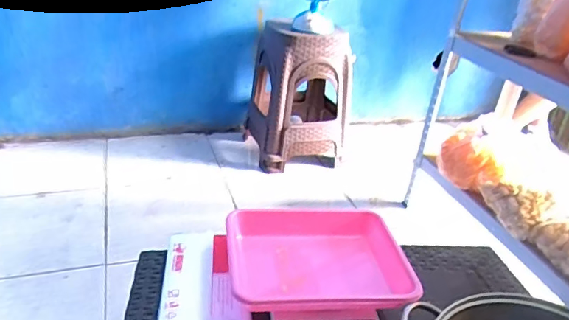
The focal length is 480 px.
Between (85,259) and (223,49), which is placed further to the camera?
(223,49)

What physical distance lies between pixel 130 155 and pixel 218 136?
412 mm

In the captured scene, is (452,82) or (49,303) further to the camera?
(452,82)

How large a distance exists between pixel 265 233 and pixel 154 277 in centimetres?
15.8

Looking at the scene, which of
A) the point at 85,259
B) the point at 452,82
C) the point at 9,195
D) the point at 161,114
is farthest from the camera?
the point at 452,82

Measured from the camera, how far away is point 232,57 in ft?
6.642

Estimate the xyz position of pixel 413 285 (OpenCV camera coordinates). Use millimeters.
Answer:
(154, 150, 576)

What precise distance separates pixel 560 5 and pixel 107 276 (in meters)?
1.368

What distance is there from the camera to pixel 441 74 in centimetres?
149.4

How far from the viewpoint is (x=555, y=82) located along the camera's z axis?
1.167m

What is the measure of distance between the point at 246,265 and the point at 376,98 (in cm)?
185.1

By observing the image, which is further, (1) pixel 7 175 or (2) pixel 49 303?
(1) pixel 7 175

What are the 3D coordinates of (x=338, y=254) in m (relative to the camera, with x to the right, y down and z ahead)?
(0.073, 0.127, 0.649)

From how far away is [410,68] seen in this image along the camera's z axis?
7.335ft

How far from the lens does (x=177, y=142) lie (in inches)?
80.17

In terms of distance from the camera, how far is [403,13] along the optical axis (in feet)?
6.875

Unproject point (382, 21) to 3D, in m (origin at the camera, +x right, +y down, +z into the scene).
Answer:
(0.426, -0.605, 2.107)

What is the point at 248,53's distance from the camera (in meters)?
2.012

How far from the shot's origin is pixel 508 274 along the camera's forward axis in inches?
28.21

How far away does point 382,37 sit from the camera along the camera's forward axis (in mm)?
2149

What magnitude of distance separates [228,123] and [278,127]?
0.417 meters

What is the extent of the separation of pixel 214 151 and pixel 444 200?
91.4 centimetres

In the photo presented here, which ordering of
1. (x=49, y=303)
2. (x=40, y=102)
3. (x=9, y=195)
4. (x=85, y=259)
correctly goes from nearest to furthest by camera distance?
(x=49, y=303)
(x=85, y=259)
(x=9, y=195)
(x=40, y=102)
